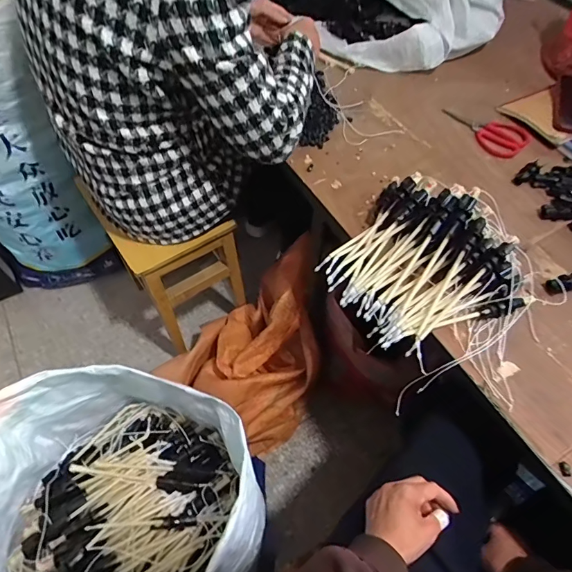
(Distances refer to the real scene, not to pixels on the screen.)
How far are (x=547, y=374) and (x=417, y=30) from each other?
0.70m

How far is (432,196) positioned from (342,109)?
30.8 centimetres

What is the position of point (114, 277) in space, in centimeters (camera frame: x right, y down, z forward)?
(-54.5, -2.8, 133.5)

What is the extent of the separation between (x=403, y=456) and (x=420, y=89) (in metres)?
0.70

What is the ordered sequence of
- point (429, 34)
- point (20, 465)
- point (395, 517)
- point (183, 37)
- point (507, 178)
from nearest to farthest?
point (395, 517)
point (183, 37)
point (20, 465)
point (507, 178)
point (429, 34)

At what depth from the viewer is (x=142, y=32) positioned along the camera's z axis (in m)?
0.52

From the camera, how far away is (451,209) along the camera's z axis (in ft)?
1.85

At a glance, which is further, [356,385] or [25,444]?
[356,385]

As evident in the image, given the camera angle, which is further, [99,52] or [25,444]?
[25,444]

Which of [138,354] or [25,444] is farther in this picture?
[138,354]

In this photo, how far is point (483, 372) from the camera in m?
0.52

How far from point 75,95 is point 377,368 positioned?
0.68 meters

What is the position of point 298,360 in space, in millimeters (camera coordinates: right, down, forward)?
(28, 174, 982)

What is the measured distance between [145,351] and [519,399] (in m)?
1.00

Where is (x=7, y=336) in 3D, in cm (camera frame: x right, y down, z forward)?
(-82.7, 14.9, 124.8)

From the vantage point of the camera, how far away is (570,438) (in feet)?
1.60

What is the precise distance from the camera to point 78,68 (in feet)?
1.84

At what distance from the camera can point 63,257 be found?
1.14m

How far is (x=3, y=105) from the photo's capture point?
828 millimetres

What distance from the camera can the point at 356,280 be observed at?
57.6 cm

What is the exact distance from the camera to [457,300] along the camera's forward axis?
56.3 cm

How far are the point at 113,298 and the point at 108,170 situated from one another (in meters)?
0.71

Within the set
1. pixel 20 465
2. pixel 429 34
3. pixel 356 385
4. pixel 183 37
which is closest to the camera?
pixel 183 37
